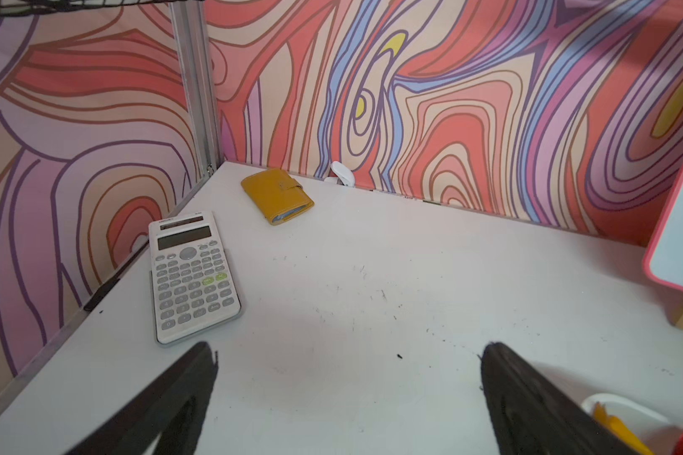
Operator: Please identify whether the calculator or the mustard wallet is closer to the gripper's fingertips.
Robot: The calculator.
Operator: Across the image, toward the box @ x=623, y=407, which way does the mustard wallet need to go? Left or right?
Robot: Right.
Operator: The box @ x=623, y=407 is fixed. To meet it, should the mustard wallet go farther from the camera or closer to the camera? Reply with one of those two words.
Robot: Closer.
